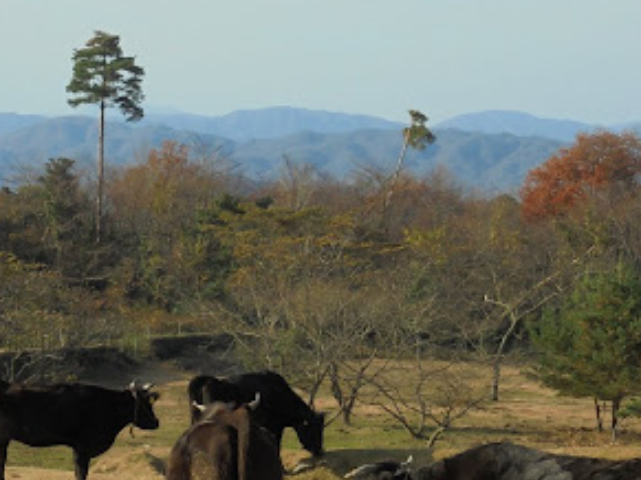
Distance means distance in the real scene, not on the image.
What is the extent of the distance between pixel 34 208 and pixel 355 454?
150ft

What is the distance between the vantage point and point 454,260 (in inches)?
2628

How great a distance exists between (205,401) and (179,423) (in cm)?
3281

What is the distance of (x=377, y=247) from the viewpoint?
63.8 meters

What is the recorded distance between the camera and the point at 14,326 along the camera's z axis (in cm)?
4263

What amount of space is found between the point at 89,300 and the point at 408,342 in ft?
55.8

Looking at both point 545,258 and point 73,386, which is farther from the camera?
point 545,258

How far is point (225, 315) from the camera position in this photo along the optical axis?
55.5 m

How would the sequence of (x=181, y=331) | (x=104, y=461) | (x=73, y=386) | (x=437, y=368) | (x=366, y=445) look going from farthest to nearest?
(x=181, y=331)
(x=437, y=368)
(x=366, y=445)
(x=104, y=461)
(x=73, y=386)

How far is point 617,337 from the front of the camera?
45.9 meters

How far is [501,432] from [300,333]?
24.6 ft

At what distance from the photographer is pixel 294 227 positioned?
64.7 m

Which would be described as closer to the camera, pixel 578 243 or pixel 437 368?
pixel 437 368

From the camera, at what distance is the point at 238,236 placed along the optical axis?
2488 inches

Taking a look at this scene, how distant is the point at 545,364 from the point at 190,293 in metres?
22.8

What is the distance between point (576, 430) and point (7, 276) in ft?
64.8

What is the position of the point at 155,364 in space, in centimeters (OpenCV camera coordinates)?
(-711, 536, 5948)

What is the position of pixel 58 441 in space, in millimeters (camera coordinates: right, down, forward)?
(-3874, 2983, 20310)

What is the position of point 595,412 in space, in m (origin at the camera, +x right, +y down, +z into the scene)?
(10.13, 6.40, 52.09)

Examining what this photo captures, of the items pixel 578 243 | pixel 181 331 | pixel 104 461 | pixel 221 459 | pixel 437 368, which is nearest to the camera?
pixel 221 459

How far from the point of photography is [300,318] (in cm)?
4581

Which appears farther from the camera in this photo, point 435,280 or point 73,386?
point 435,280

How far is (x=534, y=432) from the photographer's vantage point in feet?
154
